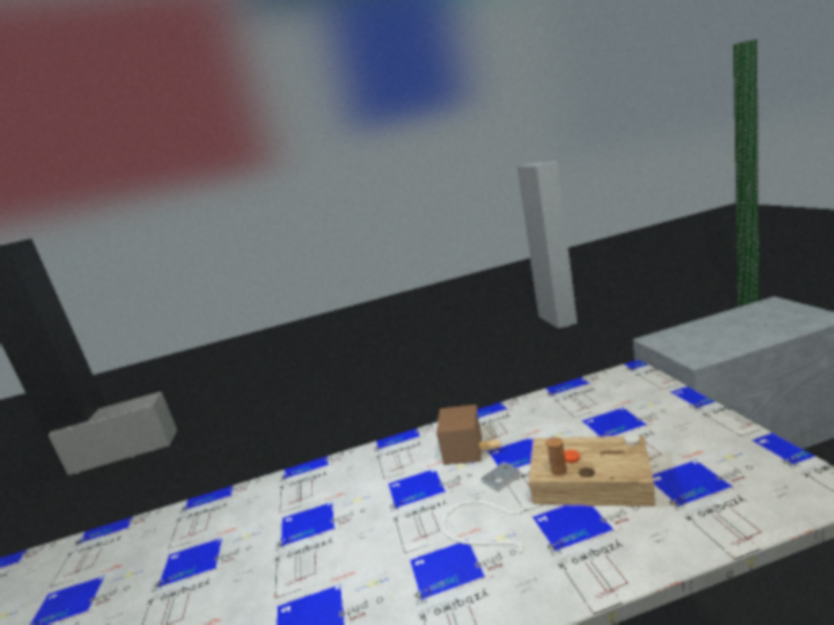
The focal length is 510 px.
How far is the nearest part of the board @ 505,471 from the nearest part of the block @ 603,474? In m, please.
0.027 m
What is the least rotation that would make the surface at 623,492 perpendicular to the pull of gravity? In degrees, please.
90 degrees
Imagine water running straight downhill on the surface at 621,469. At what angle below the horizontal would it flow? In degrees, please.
0 degrees
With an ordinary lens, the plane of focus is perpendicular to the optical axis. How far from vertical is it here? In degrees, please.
18 degrees
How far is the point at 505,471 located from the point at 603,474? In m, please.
0.188 m
